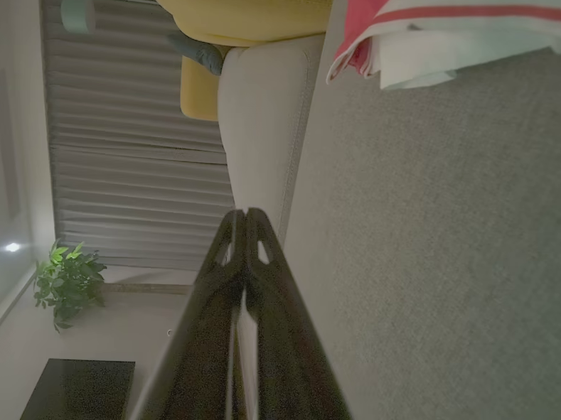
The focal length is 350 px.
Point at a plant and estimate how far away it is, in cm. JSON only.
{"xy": [69, 278], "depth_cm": 350.8}
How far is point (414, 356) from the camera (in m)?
0.179
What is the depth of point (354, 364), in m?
0.234
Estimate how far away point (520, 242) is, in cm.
12.9
